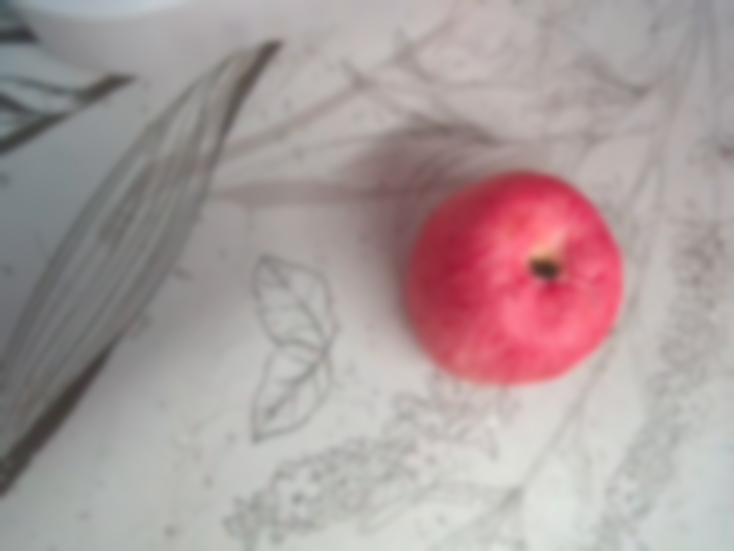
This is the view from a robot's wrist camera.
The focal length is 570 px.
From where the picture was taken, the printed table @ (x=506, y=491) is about 23 centimetres away.
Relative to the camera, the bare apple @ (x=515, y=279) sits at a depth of 18 centimetres.
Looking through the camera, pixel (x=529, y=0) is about 27 centimetres away.
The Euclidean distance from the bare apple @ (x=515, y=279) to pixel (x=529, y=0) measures 16 centimetres.
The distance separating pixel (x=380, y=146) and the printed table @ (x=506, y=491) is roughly 15 centimetres.
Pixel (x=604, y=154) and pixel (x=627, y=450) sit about 13 centimetres from each other.
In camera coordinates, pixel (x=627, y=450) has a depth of 25 centimetres.
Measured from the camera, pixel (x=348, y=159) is 24 centimetres away.
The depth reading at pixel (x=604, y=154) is 27 centimetres.
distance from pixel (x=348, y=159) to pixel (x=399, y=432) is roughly 11 centimetres
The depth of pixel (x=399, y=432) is 23 centimetres.
